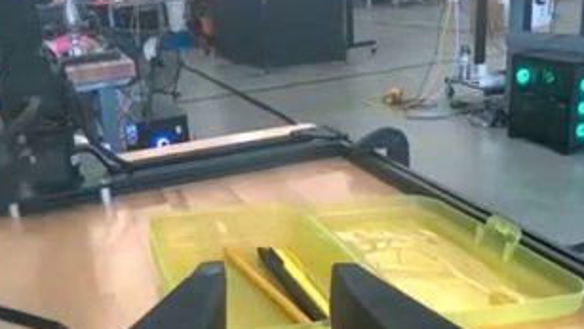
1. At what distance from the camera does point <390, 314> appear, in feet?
About 0.3 ft
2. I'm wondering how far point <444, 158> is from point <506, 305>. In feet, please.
About 10.6 ft
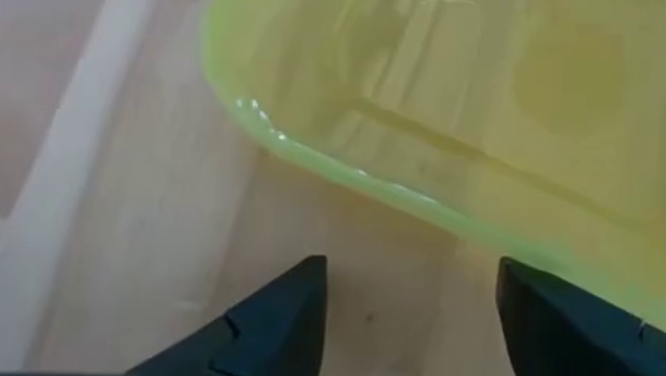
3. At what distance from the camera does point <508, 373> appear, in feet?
About 0.4 ft
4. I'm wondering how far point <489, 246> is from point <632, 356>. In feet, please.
About 0.2 ft
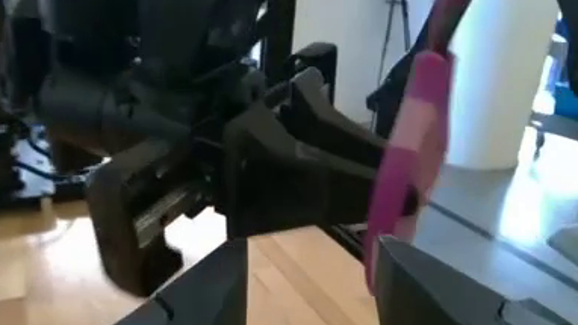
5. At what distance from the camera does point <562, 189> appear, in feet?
About 10.3 ft
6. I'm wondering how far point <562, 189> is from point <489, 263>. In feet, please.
About 4.3 ft
